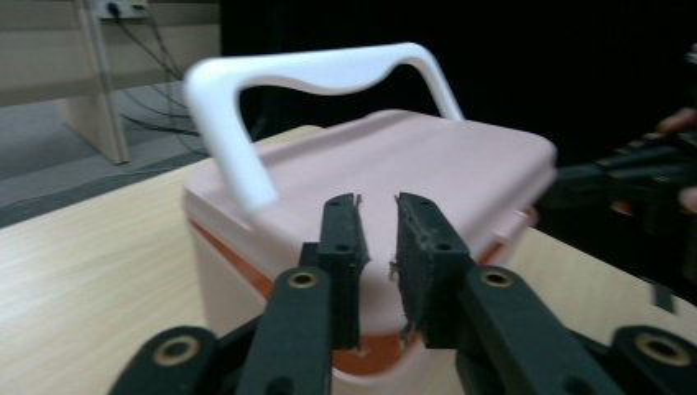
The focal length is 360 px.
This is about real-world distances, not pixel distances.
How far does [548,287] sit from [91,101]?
1708mm

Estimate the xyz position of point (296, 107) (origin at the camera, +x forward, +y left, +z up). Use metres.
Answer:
(1.427, 0.200, 0.356)

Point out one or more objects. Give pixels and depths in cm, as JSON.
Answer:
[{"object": "box", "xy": [428, 155], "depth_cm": 21.4}]

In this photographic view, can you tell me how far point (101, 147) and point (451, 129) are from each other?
1.731 metres

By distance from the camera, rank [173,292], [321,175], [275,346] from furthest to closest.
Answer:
[173,292], [321,175], [275,346]

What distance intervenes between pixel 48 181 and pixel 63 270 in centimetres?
138.5

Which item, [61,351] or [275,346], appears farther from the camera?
[61,351]

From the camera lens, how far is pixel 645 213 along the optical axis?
9.50 inches

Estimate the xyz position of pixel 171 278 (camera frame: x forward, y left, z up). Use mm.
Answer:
(321, 158, -75)

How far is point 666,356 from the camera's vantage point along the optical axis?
0.053 metres

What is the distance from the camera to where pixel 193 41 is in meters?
1.496

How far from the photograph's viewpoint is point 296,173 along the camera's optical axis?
180 mm

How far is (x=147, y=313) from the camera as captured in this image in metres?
0.289

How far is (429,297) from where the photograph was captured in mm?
75

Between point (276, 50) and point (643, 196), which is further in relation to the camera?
point (276, 50)

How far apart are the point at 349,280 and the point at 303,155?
0.444 ft

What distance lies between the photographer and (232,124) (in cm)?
15.2

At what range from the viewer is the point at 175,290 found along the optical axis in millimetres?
310
